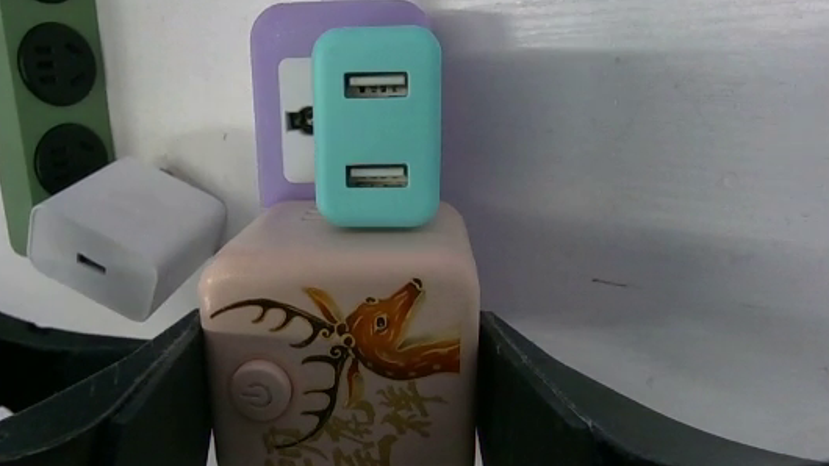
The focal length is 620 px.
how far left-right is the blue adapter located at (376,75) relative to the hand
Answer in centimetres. About 0.6 cm right, I think.
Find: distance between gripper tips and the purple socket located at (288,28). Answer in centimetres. Around 7.4 cm to the purple socket located at (288,28).
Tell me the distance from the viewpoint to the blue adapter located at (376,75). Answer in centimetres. Roughly 12.0 cm from the viewpoint.
